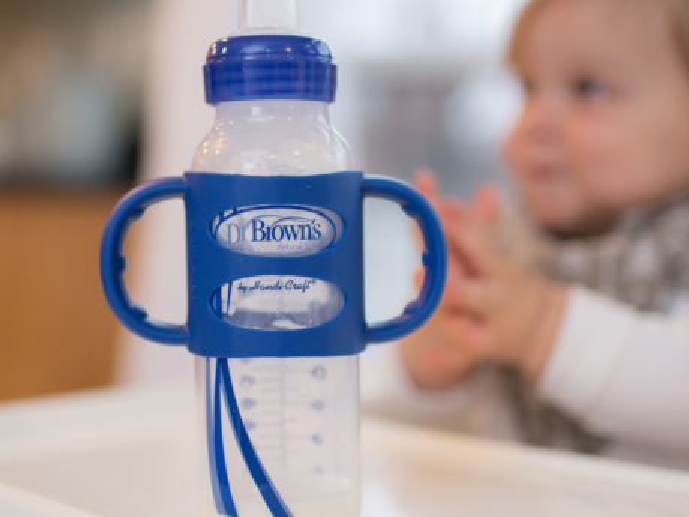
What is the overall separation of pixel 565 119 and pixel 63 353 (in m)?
1.52

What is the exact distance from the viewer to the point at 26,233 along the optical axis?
2034mm

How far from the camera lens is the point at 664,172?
2.64 feet

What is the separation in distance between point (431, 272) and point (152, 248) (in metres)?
1.40

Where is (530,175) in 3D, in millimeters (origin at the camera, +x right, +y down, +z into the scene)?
(159, -72, 856)

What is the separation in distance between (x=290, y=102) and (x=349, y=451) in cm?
15

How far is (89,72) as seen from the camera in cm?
238

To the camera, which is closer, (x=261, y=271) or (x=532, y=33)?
(x=261, y=271)

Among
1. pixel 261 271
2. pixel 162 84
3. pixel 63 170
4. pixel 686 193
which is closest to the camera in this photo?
pixel 261 271

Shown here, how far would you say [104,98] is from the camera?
235 cm

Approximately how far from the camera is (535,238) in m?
0.88

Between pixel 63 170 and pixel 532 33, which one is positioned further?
pixel 63 170

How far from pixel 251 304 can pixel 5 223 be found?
1764mm

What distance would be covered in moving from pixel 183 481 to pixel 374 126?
5.23 ft

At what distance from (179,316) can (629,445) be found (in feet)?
3.47

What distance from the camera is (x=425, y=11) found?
1.91 m

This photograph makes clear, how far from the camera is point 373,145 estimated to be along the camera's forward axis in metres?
2.06

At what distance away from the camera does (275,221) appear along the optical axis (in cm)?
38

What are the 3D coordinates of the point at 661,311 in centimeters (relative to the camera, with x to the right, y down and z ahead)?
(24, 4, 77)

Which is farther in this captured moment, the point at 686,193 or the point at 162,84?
the point at 162,84

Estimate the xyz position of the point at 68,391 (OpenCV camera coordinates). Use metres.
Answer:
(-0.60, 0.29, 2.10)

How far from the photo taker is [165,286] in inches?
67.6

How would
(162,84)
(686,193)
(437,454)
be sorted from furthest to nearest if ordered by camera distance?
(162,84), (686,193), (437,454)
